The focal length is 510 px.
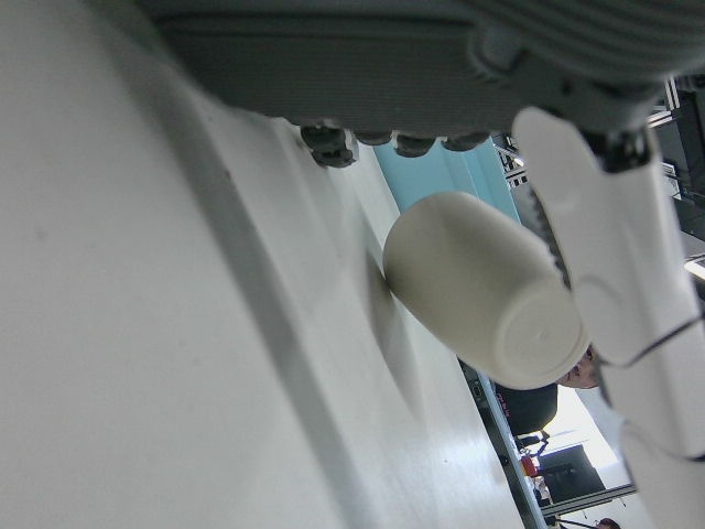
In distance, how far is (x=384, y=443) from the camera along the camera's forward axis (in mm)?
176

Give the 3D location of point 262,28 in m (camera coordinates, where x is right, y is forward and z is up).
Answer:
(-0.017, 0.093, 0.043)

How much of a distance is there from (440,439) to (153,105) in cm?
24.1

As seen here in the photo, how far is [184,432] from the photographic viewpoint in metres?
0.076

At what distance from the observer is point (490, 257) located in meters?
0.232

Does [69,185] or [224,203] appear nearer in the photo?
[69,185]

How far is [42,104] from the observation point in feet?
0.236

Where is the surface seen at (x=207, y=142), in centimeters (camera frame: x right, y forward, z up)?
(-3.5, 12.3, 2.9)

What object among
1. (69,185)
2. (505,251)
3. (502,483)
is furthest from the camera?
(502,483)

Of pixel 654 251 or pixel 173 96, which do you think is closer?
pixel 654 251

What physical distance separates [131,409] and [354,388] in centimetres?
10.3

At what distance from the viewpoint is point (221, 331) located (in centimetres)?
9.7

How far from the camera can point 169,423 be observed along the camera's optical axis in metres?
0.074

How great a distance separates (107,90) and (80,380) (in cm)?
5.3

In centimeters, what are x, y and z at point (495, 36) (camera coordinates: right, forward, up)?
(2.1, 7.8, 3.4)

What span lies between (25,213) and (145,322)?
2.3 cm

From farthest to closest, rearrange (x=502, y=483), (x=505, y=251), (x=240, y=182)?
(x=502, y=483), (x=505, y=251), (x=240, y=182)

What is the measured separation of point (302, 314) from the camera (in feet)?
0.468

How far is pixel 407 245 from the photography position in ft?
0.878

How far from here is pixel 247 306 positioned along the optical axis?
4.37 inches

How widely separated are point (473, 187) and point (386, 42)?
49.0 centimetres

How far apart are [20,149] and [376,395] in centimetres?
14.8

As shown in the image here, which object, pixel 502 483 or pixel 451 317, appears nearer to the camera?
pixel 451 317
